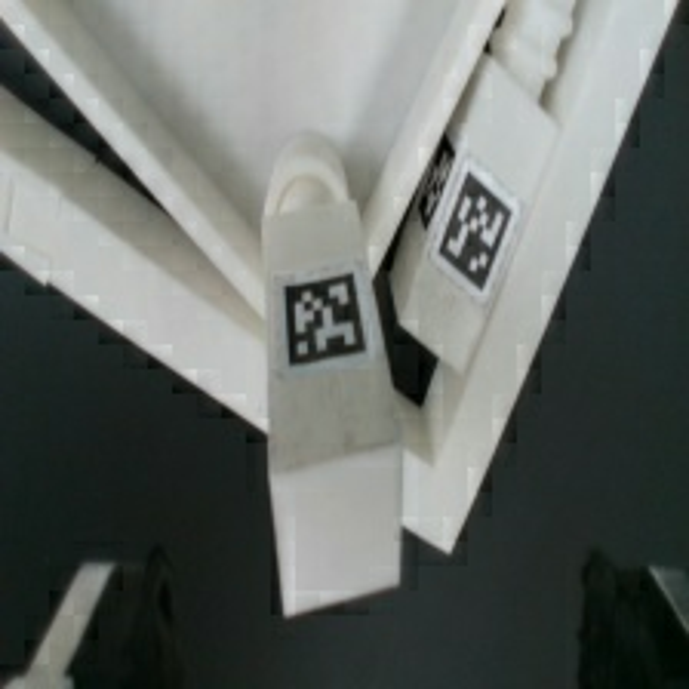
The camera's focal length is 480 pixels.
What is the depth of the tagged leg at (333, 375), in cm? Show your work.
Actual size ≈ 3.0 cm
Endpoints: (269, 377), (389, 374)
Size in pixels = √((389 − 269)² + (377 − 374)²) = 120 px
Distance = focal length × actual size / size in pixels = 480 × 3.0 / 120 = 12.0 cm
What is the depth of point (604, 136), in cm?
17.3
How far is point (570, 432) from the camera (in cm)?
23.5
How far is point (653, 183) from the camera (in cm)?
20.7
